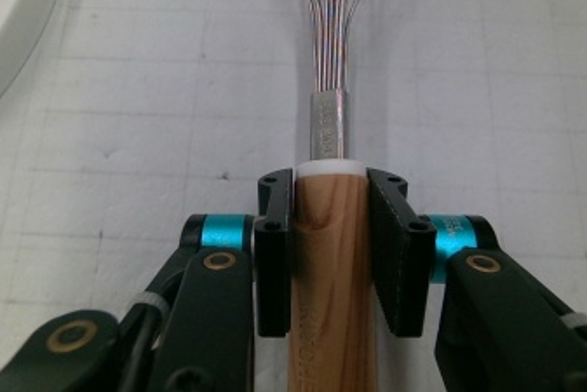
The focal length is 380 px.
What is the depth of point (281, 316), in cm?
7.5
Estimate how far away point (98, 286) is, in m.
0.109
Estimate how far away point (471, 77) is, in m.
0.124
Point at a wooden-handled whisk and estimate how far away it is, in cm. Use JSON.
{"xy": [331, 324], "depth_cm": 7.6}
